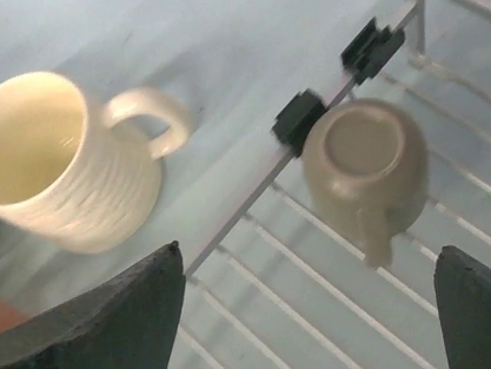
If you rotated the image a half turn, which side of the cream ribbed ceramic mug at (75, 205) would the beige cup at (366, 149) be on, right or left?
1. left
2. right
1

Shifting my gaze from the cream ribbed ceramic mug to the beige cup in this shot, do my eyes move right or left?
1. left
2. right
2

Moving your eyes upward from the bottom of the picture, which do you hit first: the beige cup or the cream ribbed ceramic mug?
1. the cream ribbed ceramic mug
2. the beige cup
1

